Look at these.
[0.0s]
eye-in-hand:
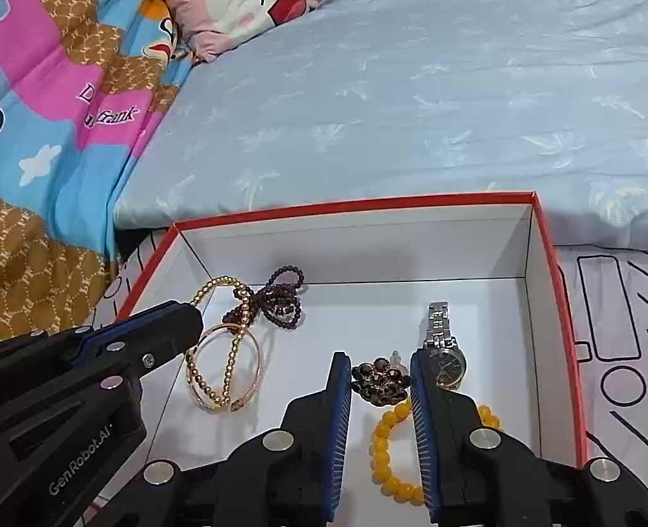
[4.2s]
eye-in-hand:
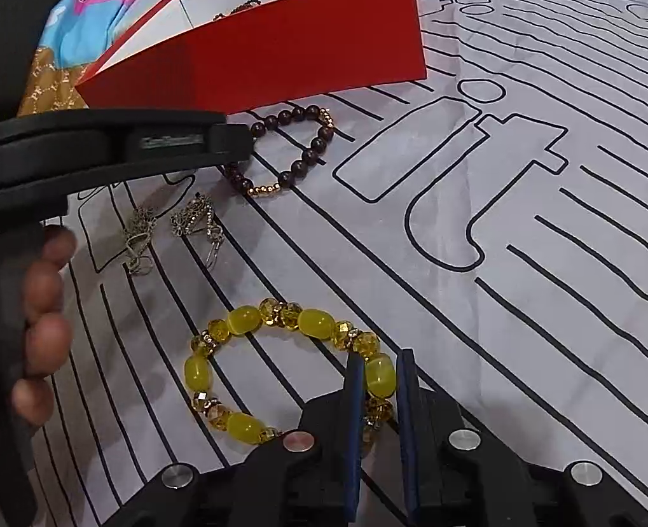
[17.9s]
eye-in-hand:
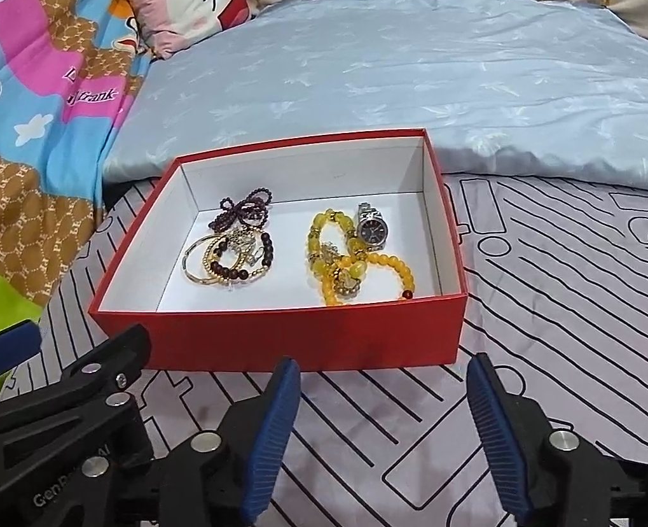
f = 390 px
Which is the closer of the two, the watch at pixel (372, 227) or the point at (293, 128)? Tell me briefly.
It looks like the watch at pixel (372, 227) is nearer.
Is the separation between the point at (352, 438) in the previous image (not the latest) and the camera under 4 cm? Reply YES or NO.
NO.
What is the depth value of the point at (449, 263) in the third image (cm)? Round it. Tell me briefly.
The camera is 23 cm from the point at (449, 263) in the third image.
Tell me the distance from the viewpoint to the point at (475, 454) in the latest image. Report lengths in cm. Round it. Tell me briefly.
Close to 19 cm.
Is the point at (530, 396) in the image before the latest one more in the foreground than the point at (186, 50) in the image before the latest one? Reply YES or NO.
YES.
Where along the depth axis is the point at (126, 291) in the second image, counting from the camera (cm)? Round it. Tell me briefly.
I'd estimate 18 cm.
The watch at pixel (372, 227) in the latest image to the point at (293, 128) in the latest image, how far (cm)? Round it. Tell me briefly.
approx 17 cm
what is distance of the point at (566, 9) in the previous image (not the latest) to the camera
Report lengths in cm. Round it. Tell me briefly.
The point at (566, 9) in the previous image (not the latest) sits about 21 cm away.
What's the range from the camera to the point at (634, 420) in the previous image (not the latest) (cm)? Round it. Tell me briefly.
The point at (634, 420) in the previous image (not the latest) sits about 9 cm away.
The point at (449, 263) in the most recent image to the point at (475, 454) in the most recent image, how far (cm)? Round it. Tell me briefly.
Straight line: 11 cm.
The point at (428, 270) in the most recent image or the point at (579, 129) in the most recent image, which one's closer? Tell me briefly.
It looks like the point at (428, 270) in the most recent image is nearer.
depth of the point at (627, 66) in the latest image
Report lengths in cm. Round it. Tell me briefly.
The camera is 51 cm from the point at (627, 66) in the latest image.
